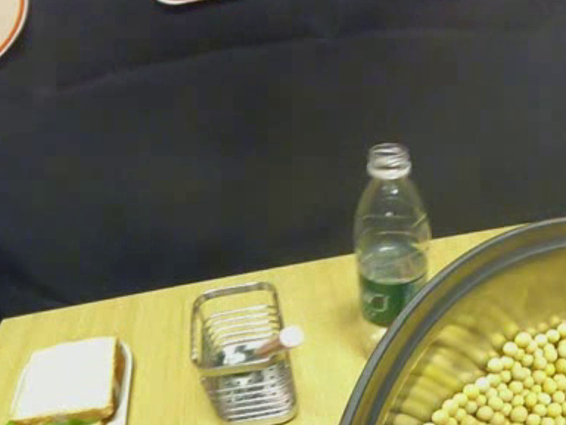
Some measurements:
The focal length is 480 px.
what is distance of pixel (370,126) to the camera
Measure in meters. 0.573 m
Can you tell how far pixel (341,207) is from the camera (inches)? 24.9 in
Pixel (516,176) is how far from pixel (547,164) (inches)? 2.2 in
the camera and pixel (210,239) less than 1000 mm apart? yep
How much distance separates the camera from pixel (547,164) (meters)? 0.610 m
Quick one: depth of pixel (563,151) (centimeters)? 60.0 cm
